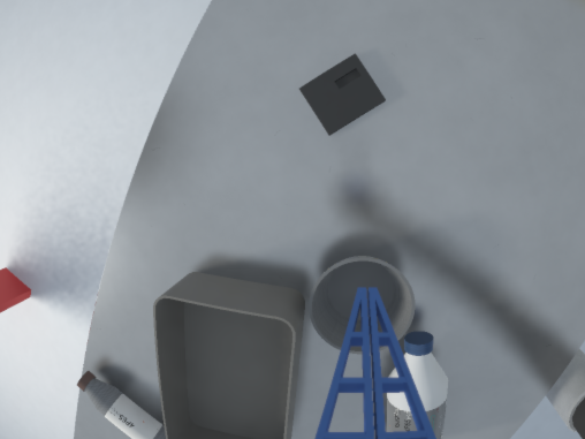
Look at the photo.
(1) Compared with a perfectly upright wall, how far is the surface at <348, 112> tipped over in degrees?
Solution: Approx. 90 deg.
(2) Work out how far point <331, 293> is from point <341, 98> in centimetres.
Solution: Approx. 20.0 cm.
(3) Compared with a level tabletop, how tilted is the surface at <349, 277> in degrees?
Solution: Approx. 0 deg.
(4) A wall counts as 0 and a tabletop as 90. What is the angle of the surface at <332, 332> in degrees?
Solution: Approx. 14 deg.
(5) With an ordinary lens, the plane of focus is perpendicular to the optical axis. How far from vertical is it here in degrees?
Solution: Approx. 76 deg.
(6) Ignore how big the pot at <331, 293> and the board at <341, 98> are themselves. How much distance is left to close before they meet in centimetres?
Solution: Approx. 11.8 cm.
